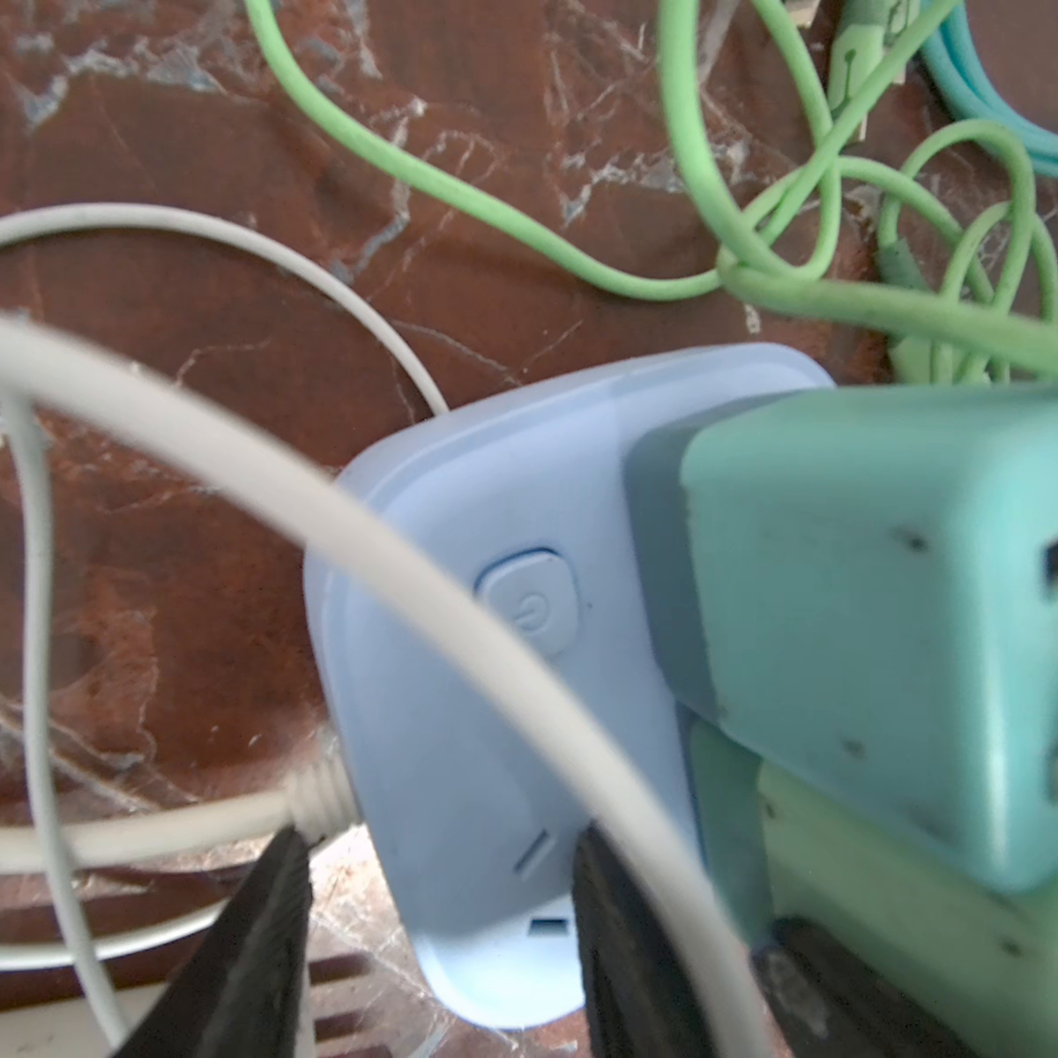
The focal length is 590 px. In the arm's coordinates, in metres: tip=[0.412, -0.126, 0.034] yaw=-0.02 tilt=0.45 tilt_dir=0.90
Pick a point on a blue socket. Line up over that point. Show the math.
Blue socket: pixel (424, 716)
Spot straight below the gripper: (436, 869)
Gap right in the picture: about -0.004 m
Gap up in the picture: about 0.026 m
Picture right, in the arm's axes = (cos(yaw), sin(yaw)) = (cos(-0.02), sin(-0.02)) = (1.000, -0.020)
Picture up, in the arm's axes = (-sin(yaw), cos(yaw)) = (0.020, 1.000)
Move = gap right * picture right + gap up * picture up = -0.004 * (1.000, -0.020) + 0.026 * (0.020, 1.000) = (-0.003, 0.026) m
Target = tip + move = (0.412, -0.126) + (-0.003, 0.026) = (0.409, -0.100) m
Length of the move = sqrt((-0.003)^2 + 0.026^2) = 0.026 m
Already lined up (within 0.02 m)? 0.026 >= 0.02, so no
